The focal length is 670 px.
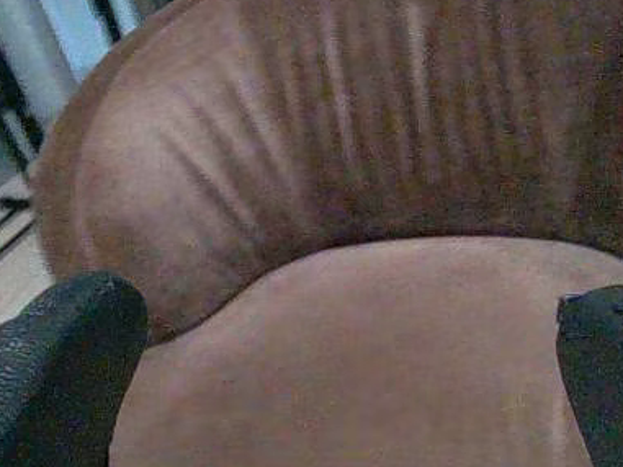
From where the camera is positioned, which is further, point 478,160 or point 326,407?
point 478,160

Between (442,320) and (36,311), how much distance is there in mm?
623

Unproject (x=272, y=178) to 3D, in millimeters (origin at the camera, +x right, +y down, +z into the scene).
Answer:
(-48, -66, 817)

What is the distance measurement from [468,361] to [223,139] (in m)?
0.381

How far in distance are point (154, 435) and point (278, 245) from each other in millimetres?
300

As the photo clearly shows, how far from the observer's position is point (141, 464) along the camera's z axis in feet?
2.055

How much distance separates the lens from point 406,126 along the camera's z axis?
78.0cm

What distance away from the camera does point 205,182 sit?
0.784m

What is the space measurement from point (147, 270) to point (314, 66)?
0.306 metres

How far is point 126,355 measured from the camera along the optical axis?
91mm

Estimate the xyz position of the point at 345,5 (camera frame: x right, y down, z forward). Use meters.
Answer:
(0.039, -0.262, 0.781)

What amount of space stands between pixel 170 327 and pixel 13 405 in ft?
2.417

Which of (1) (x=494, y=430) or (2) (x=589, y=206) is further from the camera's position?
(2) (x=589, y=206)

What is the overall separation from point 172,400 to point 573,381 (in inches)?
24.72

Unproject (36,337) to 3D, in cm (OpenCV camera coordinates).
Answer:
(-3.1, 1.2, 7.4)

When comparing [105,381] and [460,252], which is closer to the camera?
[105,381]

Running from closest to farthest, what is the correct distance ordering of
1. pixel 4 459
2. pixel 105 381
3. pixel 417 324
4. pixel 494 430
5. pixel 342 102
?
1. pixel 4 459
2. pixel 105 381
3. pixel 494 430
4. pixel 417 324
5. pixel 342 102

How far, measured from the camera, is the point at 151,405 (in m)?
0.684

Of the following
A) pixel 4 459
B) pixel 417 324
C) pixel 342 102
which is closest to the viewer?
pixel 4 459

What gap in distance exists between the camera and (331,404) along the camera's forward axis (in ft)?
1.990

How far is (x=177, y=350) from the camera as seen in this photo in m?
0.760

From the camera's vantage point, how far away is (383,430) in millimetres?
570

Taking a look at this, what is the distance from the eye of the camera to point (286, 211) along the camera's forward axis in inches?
32.93
